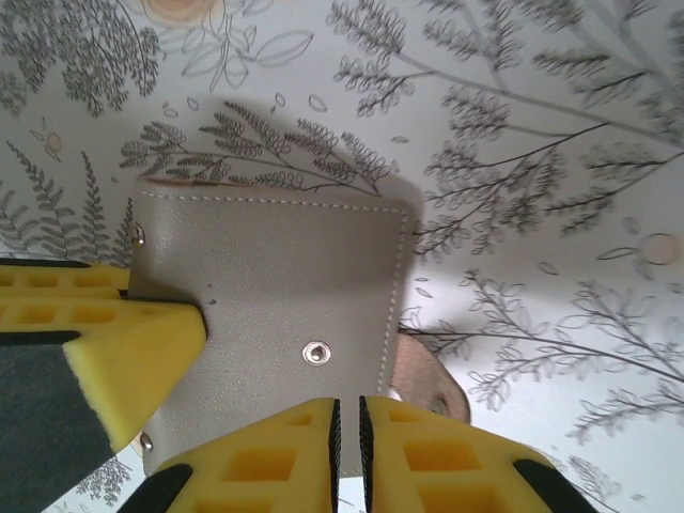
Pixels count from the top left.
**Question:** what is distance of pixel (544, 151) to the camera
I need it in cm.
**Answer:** 11.6 cm

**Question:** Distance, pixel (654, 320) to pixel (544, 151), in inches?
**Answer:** 2.2 in

